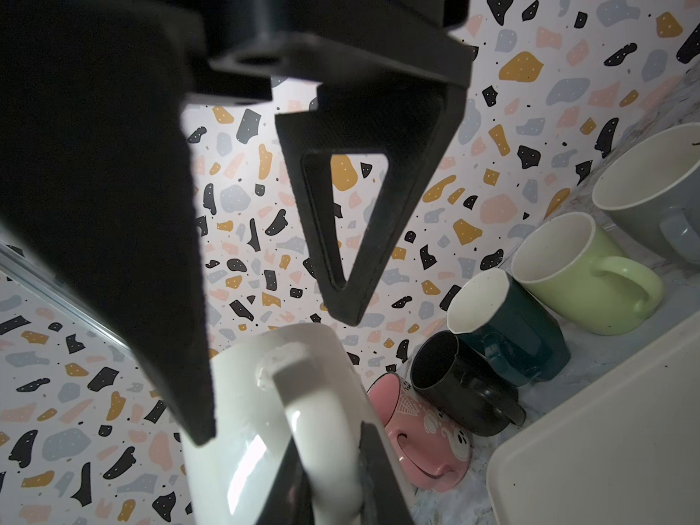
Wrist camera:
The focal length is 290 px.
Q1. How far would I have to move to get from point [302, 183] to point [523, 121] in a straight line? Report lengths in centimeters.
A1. 54.3

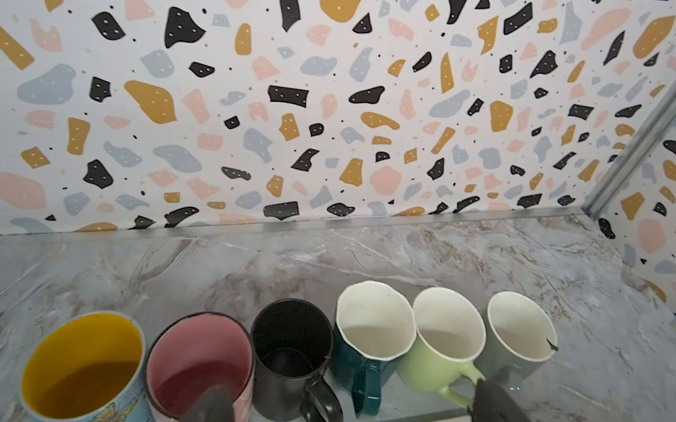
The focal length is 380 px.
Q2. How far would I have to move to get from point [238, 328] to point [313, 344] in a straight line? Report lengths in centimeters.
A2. 10.6

